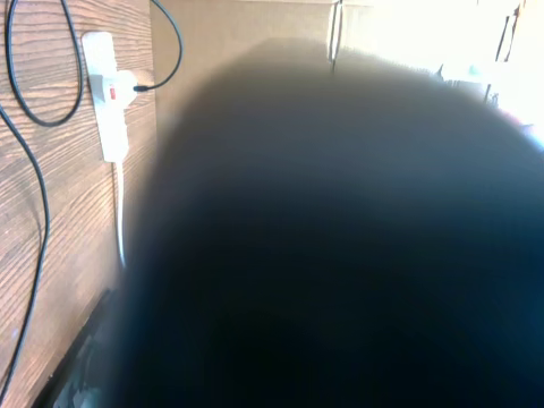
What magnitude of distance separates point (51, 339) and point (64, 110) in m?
0.305

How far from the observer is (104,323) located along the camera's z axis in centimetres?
58.5

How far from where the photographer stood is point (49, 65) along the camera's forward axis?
1.435ft

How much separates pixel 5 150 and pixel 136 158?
408 millimetres

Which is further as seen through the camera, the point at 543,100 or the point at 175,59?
the point at 543,100

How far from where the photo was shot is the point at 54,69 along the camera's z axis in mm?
452

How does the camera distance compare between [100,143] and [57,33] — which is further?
[100,143]

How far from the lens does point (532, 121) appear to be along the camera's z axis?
3.211ft

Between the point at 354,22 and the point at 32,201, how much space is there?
0.781 meters

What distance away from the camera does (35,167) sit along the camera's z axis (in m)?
0.414

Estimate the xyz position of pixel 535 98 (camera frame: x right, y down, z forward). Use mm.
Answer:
(655, -264, 956)

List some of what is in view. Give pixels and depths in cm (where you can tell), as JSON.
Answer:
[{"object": "socket", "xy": [108, 96], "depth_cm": 54.8}, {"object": "charger cable", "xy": [44, 204]}]

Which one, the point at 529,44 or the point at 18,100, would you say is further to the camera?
the point at 529,44

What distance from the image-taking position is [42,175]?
0.426 m

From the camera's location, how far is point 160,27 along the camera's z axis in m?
0.835

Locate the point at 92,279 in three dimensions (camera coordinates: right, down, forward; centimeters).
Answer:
(-29.3, 12.3, 58.0)

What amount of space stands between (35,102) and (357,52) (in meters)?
0.723

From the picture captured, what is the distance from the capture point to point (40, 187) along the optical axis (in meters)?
0.429
